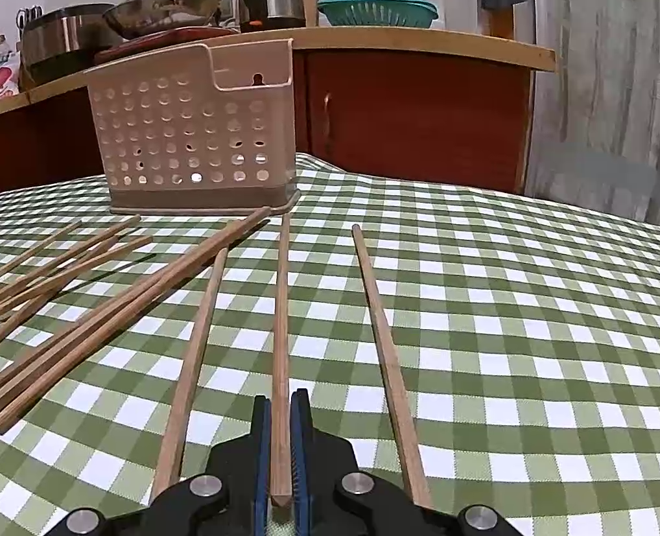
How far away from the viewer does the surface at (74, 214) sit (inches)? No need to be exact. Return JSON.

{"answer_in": 14}

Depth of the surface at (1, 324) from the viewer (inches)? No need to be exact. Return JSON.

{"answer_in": 7}

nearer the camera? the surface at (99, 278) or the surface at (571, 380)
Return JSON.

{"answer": "surface at (571, 380)"}

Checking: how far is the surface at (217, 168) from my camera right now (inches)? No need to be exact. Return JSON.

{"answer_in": 12}

